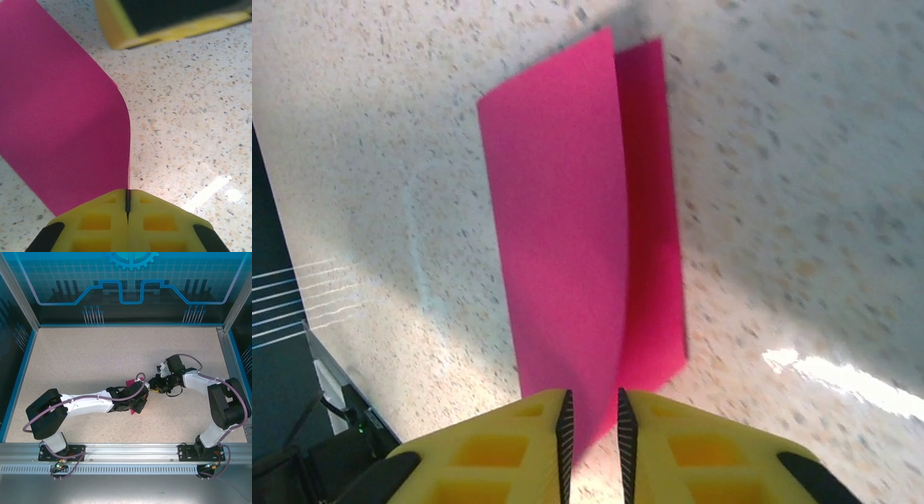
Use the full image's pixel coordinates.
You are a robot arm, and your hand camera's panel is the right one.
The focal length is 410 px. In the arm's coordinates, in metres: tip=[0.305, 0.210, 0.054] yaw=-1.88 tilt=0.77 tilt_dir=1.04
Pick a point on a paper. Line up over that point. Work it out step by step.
Paper: at (568, 232)
Where the gripper would land: (701, 333)
Offset right in the picture ≈ -0.055 m
Offset up in the picture ≈ 0.023 m
Picture right, in the arm's axes = (cos(yaw), sin(yaw)) = (cos(-1.88), sin(-1.88)) = (-0.304, -0.953)
Picture up, in the arm's axes = (-sin(yaw), cos(yaw)) = (0.953, -0.304)
Move = offset right × picture right + offset up × picture up = -0.055 × (-0.304, -0.953) + 0.023 × (0.953, -0.304) = (0.039, 0.045) m
Target = tip + move = (0.305, 0.210) + (0.039, 0.045) = (0.344, 0.255) m
Length of the move = √(0.039² + 0.045²) = 0.060 m
Already lined up (within 0.02 m)? 0.060 ≥ 0.02, so no
